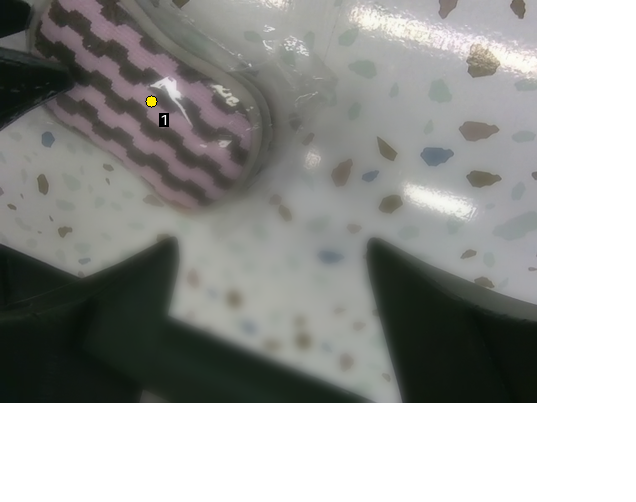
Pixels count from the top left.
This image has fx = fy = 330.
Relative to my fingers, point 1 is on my left.
